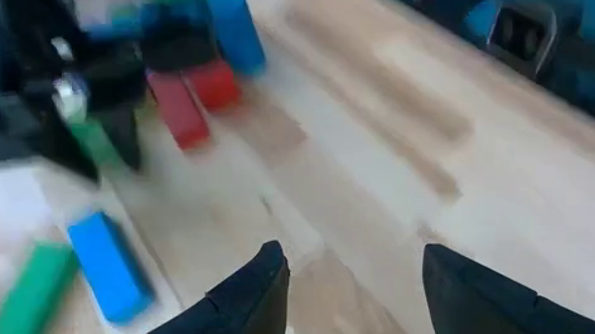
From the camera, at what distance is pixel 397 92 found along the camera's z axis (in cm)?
30.4

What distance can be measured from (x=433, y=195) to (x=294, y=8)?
22.7 centimetres

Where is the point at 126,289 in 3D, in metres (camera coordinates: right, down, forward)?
(-0.098, 0.070, 0.235)

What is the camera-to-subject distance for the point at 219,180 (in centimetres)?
28.6

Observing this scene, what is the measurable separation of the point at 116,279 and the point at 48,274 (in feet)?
0.151

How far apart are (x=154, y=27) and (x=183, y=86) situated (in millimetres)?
125

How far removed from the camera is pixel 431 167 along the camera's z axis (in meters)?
0.263

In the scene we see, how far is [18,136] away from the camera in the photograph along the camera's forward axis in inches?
6.15

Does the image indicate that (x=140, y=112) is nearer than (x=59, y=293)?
No

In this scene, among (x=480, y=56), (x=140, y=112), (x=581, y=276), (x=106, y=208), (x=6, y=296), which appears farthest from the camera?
(x=140, y=112)

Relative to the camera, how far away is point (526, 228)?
22.8 centimetres

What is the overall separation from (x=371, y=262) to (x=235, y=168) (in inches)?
4.60

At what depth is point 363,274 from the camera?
0.230 metres

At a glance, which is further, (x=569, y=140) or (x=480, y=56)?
(x=480, y=56)

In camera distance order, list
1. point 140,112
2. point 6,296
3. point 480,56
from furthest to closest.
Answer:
point 140,112 > point 480,56 > point 6,296

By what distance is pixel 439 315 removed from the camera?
91 millimetres

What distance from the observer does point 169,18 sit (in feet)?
0.676

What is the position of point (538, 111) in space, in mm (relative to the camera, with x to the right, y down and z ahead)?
(165, -38, 272)

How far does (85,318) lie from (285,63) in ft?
0.765

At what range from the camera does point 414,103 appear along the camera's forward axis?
0.967 ft

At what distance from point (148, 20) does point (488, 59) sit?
0.236 m

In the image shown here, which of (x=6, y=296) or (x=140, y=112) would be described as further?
(x=140, y=112)

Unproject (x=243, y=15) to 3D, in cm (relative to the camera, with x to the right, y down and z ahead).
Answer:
(-3.8, -10.9, 30.4)
